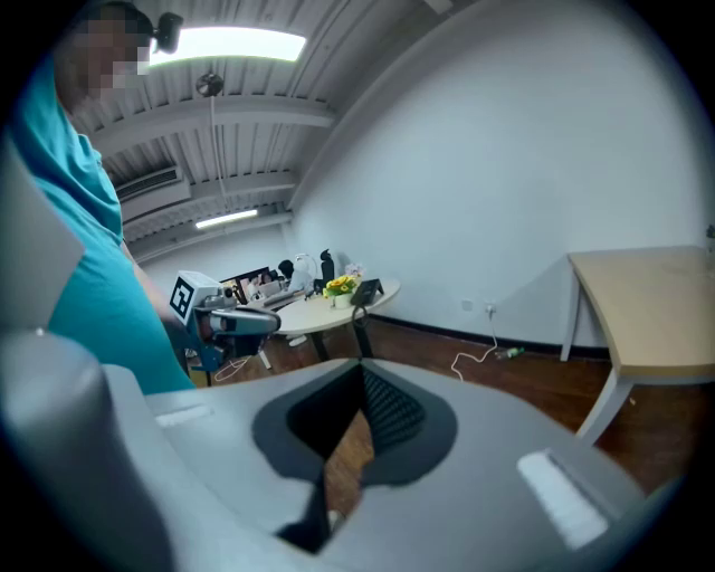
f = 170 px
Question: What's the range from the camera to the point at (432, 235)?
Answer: 1.25 metres

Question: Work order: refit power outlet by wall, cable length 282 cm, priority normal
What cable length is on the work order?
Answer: 282 cm

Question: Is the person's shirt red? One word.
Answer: No

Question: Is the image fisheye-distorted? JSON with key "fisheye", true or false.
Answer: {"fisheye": true}

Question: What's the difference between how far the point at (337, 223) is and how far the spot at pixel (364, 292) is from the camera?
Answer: 1.40 metres

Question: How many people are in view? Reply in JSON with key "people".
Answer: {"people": 1}

